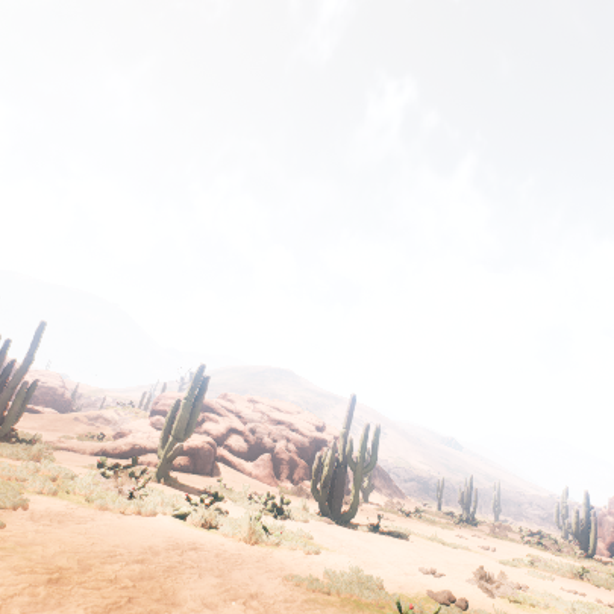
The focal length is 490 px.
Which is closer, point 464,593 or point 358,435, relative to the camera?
point 464,593

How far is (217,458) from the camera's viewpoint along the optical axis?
25.6 meters

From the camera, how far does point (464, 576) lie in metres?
9.98

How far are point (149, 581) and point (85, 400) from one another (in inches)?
2525

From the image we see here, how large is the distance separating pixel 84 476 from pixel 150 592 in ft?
24.6

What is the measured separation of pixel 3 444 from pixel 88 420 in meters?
15.0

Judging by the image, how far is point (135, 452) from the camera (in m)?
20.0

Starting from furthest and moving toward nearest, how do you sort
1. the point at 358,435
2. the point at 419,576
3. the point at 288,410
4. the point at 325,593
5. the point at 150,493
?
the point at 358,435, the point at 288,410, the point at 150,493, the point at 419,576, the point at 325,593

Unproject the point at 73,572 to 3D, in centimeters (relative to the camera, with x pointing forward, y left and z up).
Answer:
(493, 219, -249)

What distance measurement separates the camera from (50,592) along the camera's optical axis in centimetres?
424

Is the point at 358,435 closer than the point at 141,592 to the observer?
No

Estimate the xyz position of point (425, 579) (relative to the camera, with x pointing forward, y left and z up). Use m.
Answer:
(8.63, -2.06, -4.64)

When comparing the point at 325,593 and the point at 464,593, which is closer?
the point at 325,593

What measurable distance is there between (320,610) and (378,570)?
3561 millimetres

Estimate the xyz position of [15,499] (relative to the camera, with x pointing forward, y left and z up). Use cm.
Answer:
(748, 418, -275)

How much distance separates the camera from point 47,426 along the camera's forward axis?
25.9 meters

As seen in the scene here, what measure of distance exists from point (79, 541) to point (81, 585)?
5.81ft

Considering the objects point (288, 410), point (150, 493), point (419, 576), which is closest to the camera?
point (419, 576)

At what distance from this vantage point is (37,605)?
3.94 metres

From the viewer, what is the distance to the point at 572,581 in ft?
44.2

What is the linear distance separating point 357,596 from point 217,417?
22910 millimetres

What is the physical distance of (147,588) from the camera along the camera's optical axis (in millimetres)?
4854

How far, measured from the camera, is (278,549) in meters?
8.49
